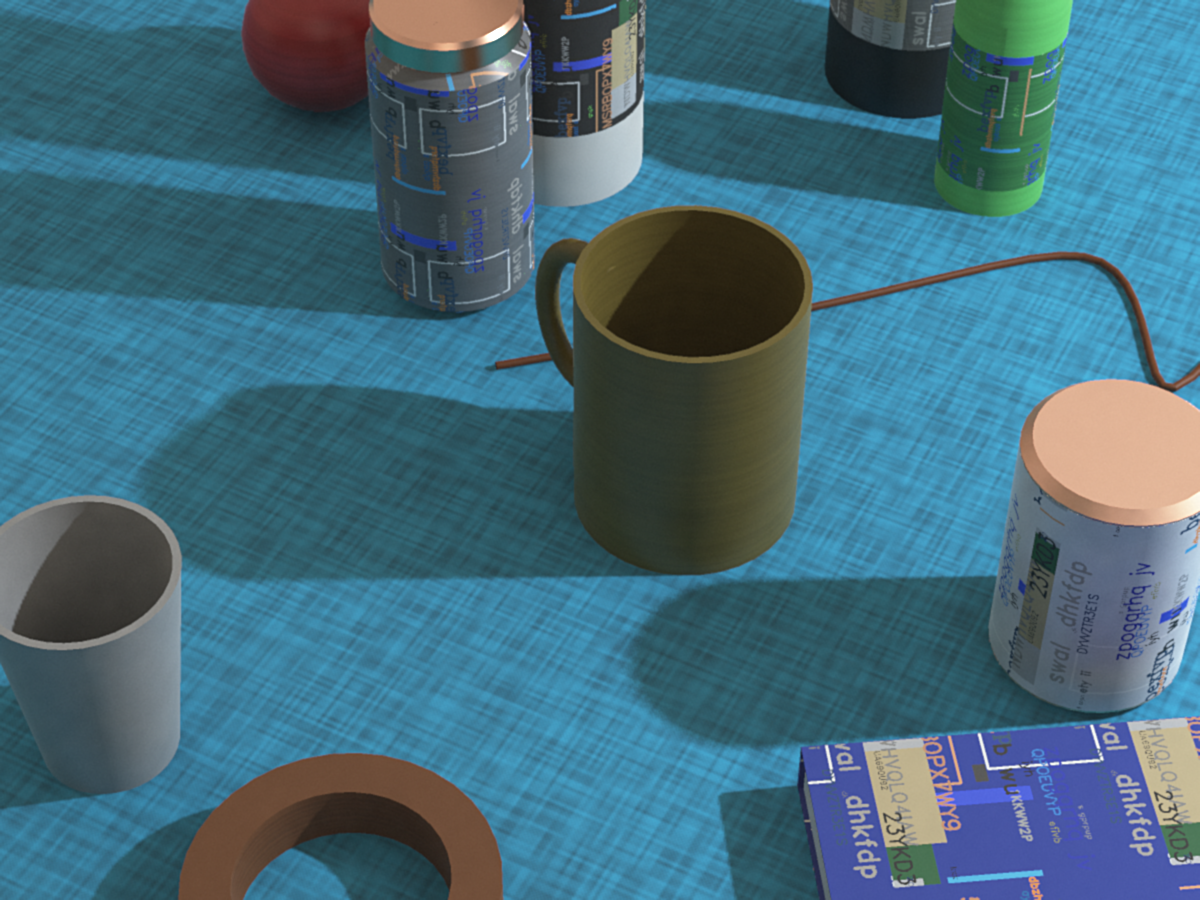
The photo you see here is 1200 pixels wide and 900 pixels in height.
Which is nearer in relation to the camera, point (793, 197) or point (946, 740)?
point (946, 740)

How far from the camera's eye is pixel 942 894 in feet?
2.872

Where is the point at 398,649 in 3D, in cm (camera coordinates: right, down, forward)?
(-7.8, 7.7, 98.4)

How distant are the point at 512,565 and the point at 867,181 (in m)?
0.291

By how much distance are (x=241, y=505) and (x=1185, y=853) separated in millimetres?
399

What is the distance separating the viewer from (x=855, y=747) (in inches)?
36.25

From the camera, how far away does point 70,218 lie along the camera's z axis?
1.168 meters

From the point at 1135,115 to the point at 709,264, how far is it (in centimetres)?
31.5

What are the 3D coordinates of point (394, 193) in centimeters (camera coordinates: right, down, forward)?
(-8.7, -10.9, 108.0)

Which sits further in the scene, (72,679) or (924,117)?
(924,117)

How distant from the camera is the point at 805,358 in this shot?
38.36 inches

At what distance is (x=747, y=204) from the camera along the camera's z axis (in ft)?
3.861

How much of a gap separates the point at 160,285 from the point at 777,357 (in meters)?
0.325

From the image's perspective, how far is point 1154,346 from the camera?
1.109 meters

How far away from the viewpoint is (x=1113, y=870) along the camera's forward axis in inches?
34.75

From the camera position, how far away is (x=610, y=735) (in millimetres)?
954

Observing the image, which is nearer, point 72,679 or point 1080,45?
point 72,679
